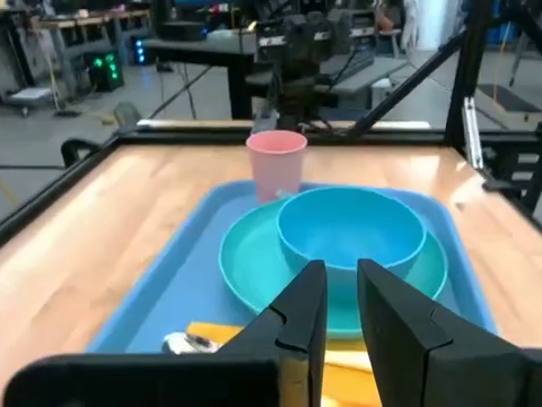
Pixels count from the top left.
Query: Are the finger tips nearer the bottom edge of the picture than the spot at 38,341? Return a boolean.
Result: False.
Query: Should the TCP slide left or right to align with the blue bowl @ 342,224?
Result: From what I can see, right.
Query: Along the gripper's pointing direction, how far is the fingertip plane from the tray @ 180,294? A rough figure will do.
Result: Roughly 25 centimeters.
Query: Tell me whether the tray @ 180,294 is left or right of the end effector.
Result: The answer is left.
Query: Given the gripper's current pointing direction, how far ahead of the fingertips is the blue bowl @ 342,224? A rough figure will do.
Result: Estimated 32 centimeters.
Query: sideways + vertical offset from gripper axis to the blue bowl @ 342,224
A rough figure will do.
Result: It's 4 centimeters right and 12 centimeters down in the gripper's frame.
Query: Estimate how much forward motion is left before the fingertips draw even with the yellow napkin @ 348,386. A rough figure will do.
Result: Estimated 14 centimeters.
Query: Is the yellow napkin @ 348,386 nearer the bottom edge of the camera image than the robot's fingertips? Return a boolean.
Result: True.
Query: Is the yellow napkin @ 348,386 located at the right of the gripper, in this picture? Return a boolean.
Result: True
